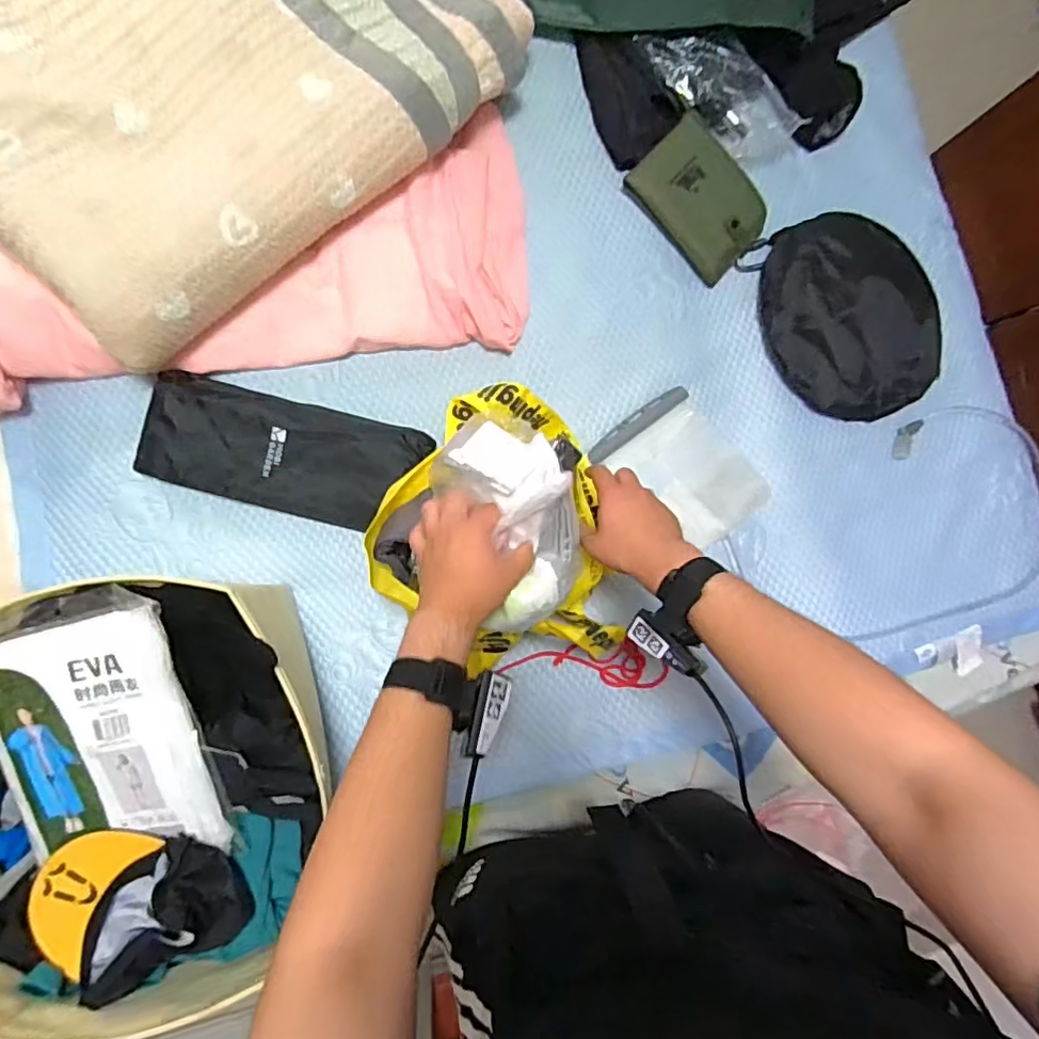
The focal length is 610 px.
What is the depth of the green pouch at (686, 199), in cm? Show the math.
Endpoints: (654, 146), (745, 254)
Actual span ≈ 19.1 cm
Apparent span = √((745 − 654)² + (254 − 146)²) = 141 px
Depth = focal length × actual span ÷ apparent span = 610 × 19.1 ÷ 141 = 82.6 cm
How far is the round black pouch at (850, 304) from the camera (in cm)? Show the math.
Endpoints: (847, 211), (847, 422)
Actual span ≈ 29.7 cm
Apparent span = 422 − 211 = 211 px
Depth = focal length × actual span ÷ apparent span = 610 × 29.7 ÷ 211 = 85.9 cm
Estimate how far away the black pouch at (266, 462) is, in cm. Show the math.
Endpoints: (154, 380), (433, 451)
Actual span ≈ 34.8 cm
Apparent span = √((433 − 154)² + (451 − 380)²) = 288 px
Depth = focal length × actual span ÷ apparent span = 610 × 34.8 ÷ 288 = 73.7 cm
